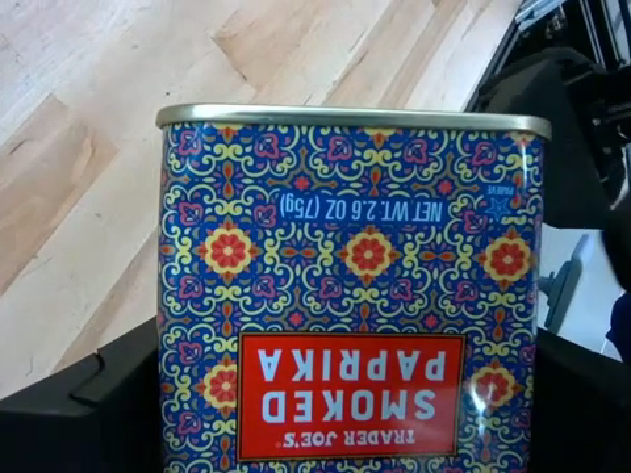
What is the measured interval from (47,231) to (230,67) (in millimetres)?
150

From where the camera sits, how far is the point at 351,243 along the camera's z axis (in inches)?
2.63

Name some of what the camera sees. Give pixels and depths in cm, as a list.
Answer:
- patterned paprika tin [354,284]: 6.8 cm

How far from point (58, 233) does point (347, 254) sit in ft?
0.687

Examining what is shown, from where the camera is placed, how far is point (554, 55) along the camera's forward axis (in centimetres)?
15.1

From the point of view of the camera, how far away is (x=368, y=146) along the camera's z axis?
0.065m

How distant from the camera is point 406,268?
69 millimetres

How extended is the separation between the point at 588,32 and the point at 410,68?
1.167 feet

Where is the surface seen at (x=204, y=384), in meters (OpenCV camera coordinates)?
(-0.017, 0.023, 0.066)

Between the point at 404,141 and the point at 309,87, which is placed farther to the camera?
the point at 309,87

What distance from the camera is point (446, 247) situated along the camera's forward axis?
2.72 inches

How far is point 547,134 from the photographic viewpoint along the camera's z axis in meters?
0.071

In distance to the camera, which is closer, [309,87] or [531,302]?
[531,302]

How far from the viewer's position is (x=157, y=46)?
0.803ft

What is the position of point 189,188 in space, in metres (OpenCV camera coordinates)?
(-0.019, -0.007, 0.064)

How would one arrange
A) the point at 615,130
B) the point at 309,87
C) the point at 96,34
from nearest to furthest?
the point at 615,130 → the point at 96,34 → the point at 309,87

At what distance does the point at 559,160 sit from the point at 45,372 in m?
0.258

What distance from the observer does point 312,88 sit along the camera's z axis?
32.1 centimetres
